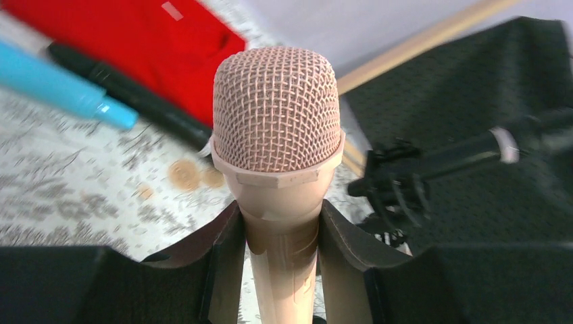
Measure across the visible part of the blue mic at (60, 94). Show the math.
Actual span ≈ 3.2 cm
Opposite edges: (54, 107), (71, 74)
Apparent span = √((71 - 54)² + (107 - 74)²) = 37 px
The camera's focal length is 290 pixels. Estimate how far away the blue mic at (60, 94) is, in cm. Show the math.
Depth = focal length · actual span / apparent span = 290 · 3.2 / 37 = 25.1 cm
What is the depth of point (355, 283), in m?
0.063
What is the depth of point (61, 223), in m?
0.238
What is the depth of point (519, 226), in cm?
53.6
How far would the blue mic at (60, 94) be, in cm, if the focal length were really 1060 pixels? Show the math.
Depth = focal length · actual span / apparent span = 1060 · 3.2 / 37 = 91.7 cm
